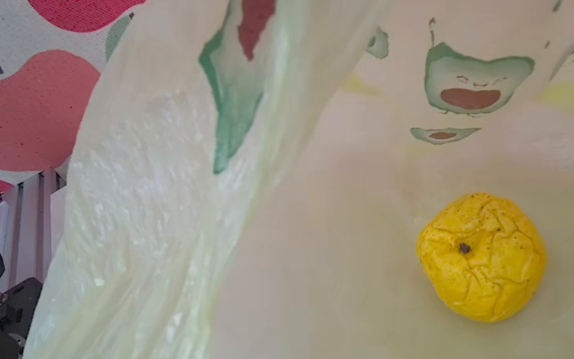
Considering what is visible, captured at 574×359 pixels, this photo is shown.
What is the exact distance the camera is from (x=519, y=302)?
221 millimetres

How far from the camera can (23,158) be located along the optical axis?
586 mm

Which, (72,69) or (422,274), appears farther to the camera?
(72,69)

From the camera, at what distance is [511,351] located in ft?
0.754

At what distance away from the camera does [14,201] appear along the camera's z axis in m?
0.570

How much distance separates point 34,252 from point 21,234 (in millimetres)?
54

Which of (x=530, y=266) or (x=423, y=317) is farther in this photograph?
(x=423, y=317)

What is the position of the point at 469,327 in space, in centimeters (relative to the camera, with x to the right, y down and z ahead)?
(11.6, 8.7, 24.6)

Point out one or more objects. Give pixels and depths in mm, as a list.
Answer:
- wrinkled yellow fruit [482, 258]: 223 mm

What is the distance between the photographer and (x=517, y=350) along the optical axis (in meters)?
0.229

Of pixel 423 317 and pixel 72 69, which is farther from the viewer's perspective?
pixel 72 69

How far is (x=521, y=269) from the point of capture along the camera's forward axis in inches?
8.56

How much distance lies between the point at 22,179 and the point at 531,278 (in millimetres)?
636

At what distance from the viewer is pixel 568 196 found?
0.867 feet

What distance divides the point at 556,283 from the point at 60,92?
58.7 centimetres

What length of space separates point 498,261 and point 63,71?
550 mm

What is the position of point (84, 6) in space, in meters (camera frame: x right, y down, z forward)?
(-0.243, -0.192, 0.528)

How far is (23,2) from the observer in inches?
19.80
